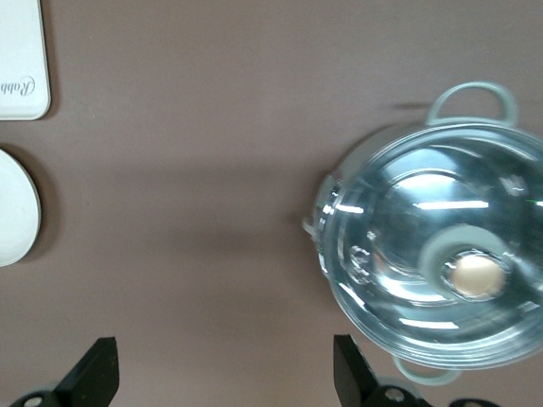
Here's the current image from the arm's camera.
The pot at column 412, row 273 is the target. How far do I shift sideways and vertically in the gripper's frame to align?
Right 0.196 m, down 0.041 m.
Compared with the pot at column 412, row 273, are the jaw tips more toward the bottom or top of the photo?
Bottom.
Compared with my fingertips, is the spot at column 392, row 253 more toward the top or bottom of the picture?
Top.
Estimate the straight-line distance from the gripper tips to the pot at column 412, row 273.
0.313 m.
